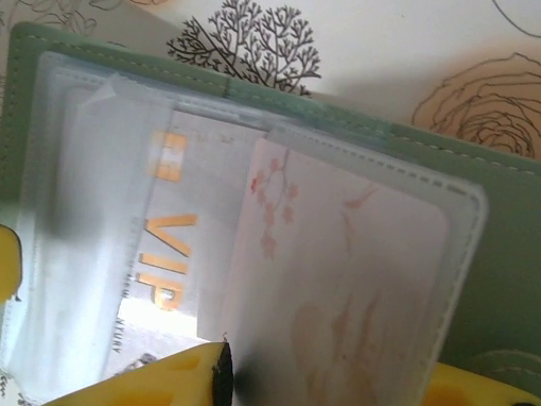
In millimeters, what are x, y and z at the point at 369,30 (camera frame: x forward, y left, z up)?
(93, -23, 39)

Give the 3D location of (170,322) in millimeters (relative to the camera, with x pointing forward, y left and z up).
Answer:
(106, 25, -30)

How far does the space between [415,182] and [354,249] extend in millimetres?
13

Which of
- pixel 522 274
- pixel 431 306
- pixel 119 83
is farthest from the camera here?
pixel 119 83

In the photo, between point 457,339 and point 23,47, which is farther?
point 23,47

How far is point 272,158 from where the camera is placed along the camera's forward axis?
8.2cm

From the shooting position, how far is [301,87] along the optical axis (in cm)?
10.1

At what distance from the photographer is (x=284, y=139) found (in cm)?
8.1

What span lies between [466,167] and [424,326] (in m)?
0.043

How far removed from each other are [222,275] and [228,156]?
2.8cm

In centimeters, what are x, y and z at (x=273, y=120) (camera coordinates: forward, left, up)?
(9.4, -0.1, 1.9)

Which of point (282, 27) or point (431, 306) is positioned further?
point (282, 27)

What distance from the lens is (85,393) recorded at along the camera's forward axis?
68 mm

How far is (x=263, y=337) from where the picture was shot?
7.8 centimetres

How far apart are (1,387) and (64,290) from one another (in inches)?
3.87

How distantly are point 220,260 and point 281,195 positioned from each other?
0.031 m

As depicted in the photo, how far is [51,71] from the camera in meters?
0.104

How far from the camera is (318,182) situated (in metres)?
0.066

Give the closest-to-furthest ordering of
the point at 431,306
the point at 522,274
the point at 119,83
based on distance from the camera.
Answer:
the point at 431,306, the point at 522,274, the point at 119,83

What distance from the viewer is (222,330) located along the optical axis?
0.328 ft

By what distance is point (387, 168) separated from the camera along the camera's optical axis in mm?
55

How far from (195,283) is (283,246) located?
0.037 m

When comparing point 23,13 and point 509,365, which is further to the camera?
point 23,13
